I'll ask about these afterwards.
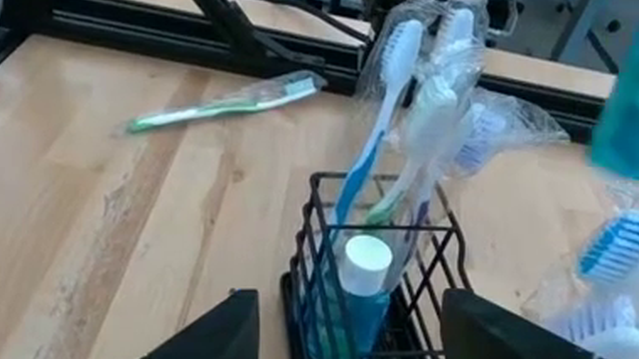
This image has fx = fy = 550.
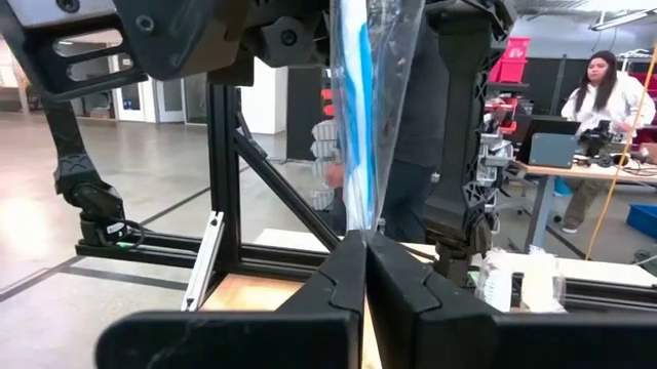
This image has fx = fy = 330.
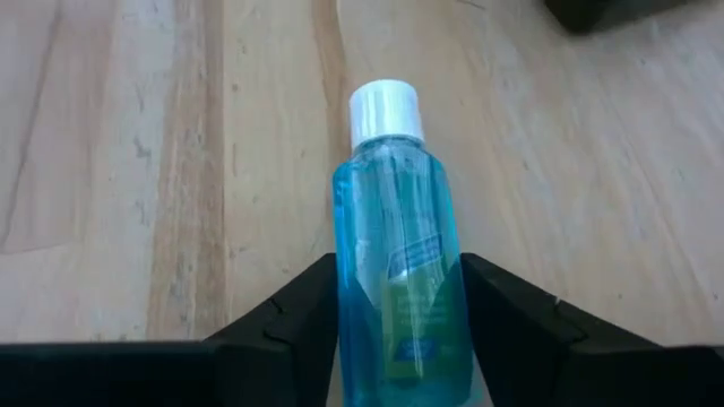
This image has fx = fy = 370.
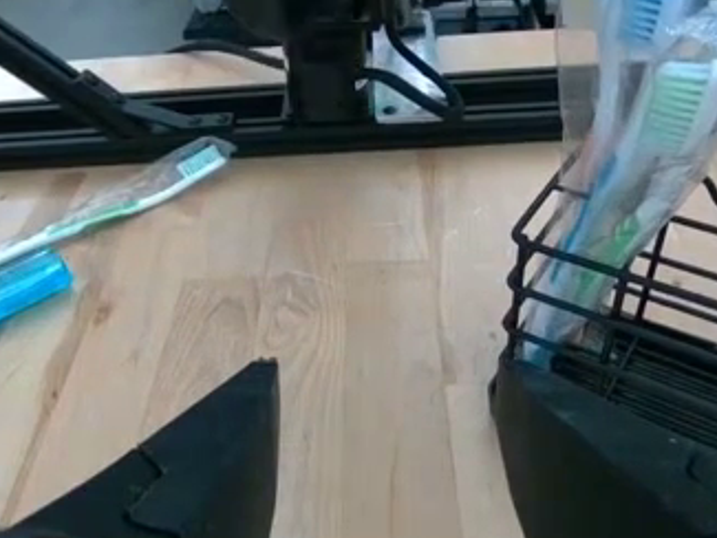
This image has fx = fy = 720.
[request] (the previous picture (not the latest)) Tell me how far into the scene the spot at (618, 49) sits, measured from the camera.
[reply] 11.4 centimetres
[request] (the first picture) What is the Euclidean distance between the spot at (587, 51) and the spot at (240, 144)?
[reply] 293.4 centimetres
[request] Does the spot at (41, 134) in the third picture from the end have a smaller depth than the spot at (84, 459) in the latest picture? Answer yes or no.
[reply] no
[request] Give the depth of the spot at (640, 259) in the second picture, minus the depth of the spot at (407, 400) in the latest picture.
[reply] 192.5 centimetres
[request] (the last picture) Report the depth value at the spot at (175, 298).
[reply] 38.9 centimetres
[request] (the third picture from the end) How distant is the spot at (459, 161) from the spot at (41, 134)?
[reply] 572.4 centimetres
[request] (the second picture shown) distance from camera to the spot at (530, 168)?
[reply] 182.0 centimetres
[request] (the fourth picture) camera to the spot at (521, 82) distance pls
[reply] 51.2 centimetres
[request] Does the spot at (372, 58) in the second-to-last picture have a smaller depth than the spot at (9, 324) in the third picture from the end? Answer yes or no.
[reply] yes
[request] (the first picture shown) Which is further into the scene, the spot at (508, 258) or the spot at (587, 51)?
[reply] the spot at (587, 51)
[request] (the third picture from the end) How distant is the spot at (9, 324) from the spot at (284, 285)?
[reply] 179.2 centimetres
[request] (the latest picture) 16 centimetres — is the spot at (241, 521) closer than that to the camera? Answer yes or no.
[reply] yes
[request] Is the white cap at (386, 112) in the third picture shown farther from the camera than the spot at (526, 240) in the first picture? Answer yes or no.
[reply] no
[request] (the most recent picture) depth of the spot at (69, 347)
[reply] 36.5 centimetres
